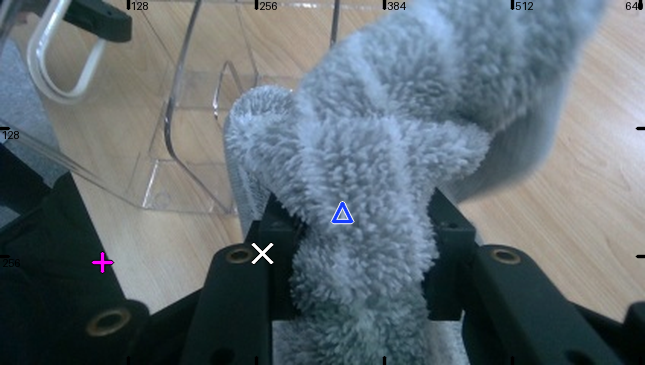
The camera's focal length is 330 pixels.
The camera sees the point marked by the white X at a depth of 7.4 centimeters.
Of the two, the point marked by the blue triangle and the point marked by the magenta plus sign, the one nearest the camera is the point marked by the blue triangle.
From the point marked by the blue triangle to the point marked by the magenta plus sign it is 36.4 centimeters.
